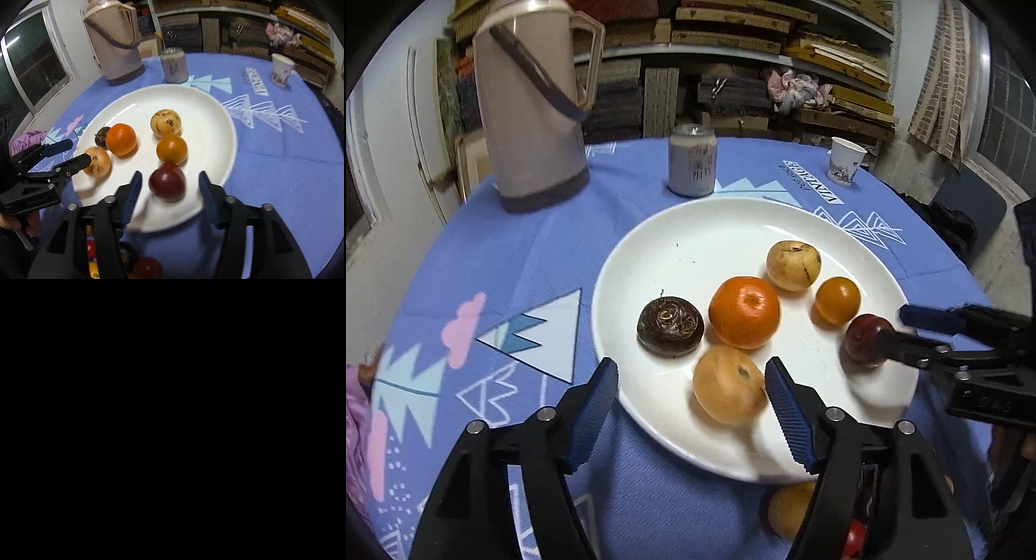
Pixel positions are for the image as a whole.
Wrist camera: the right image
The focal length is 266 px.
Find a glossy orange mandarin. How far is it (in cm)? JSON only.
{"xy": [744, 311], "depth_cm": 15.6}
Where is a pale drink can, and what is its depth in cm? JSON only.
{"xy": [693, 160], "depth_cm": 29.9}
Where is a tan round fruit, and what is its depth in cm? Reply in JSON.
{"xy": [729, 385], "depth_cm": 12.1}
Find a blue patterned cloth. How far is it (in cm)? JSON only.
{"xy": [527, 267], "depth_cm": 24.1}
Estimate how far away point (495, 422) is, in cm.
13.4
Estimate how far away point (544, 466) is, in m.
0.051
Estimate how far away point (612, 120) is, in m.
1.051
